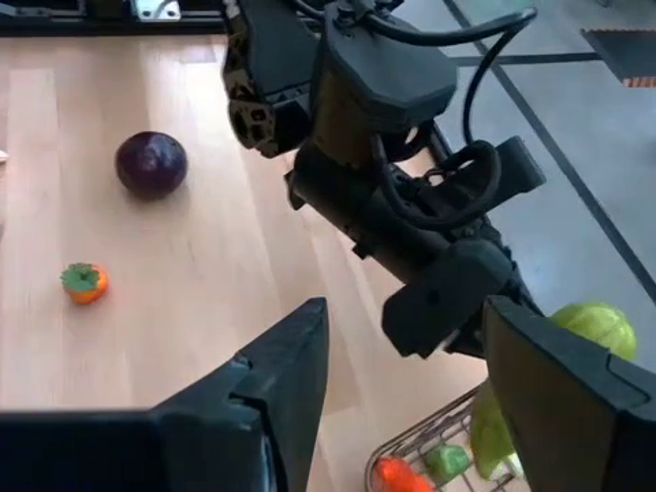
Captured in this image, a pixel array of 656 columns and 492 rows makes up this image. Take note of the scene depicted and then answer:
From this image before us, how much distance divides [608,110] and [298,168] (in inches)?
106.07

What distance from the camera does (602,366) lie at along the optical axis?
0.066 metres

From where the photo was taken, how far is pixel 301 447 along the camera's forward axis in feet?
0.262

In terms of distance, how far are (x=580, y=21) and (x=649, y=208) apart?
1665mm

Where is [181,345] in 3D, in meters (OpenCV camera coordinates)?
(-0.131, 0.089, 0.407)

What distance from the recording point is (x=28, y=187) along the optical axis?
0.467 m

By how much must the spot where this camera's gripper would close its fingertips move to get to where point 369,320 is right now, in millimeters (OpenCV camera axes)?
(25, 57, 340)

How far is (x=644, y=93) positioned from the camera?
2.511 metres

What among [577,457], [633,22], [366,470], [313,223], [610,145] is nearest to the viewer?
[577,457]

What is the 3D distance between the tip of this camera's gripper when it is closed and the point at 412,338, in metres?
0.098

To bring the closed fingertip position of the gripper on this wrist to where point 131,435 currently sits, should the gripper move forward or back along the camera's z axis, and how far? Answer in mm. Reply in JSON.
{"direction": "back", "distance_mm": 72}

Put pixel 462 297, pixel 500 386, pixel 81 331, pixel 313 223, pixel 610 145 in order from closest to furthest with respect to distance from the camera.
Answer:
pixel 500 386, pixel 462 297, pixel 81 331, pixel 313 223, pixel 610 145

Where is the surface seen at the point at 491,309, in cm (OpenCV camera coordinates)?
(3.7, 1.4, 9.8)

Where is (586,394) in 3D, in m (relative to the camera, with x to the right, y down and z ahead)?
(0.038, 0.022, 0.062)

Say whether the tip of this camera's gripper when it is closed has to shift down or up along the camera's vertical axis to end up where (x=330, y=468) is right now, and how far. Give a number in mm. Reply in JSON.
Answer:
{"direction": "down", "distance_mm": 168}

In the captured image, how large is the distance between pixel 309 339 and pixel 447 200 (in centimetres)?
19.9

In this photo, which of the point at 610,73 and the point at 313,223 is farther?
the point at 610,73

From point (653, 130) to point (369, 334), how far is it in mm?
2666

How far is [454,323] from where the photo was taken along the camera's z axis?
0.196 meters

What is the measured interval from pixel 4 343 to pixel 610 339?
1.487ft

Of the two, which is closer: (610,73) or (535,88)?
(535,88)

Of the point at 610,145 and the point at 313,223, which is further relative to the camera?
the point at 610,145

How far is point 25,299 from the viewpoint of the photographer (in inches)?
16.08

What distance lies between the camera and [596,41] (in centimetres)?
279.2

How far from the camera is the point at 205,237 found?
0.469m

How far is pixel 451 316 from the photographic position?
0.644ft

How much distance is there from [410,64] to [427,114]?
25 millimetres
